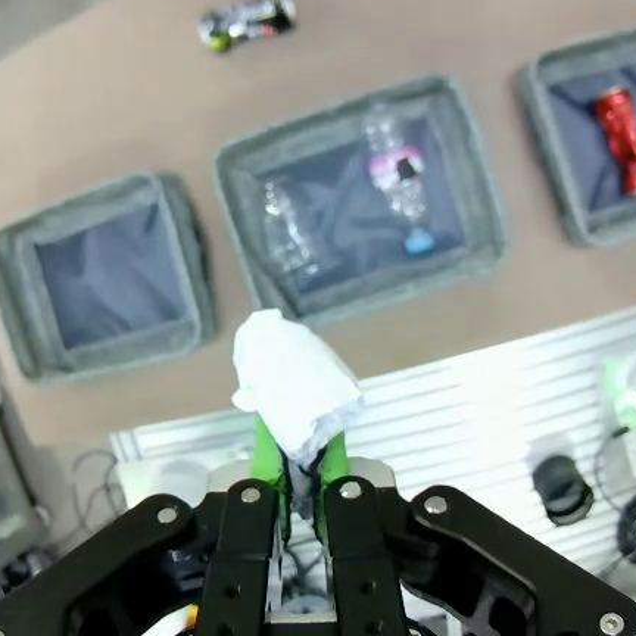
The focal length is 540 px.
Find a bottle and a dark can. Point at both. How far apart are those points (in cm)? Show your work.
Bottle: at (396, 165), depth ≈ 56.4 cm
Dark can: at (265, 16), depth ≈ 58.4 cm
Difference in the image plane ≈ 23.8 cm
Depth difference = 58.4 − 56.4 = 2.0 cm
Straight-line distance = √(difference in the image plane² + depth difference²) = √(23.8² + 2.0²) = 23.9 cm
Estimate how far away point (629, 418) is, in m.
0.687
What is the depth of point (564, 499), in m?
0.708
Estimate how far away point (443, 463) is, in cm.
80.3
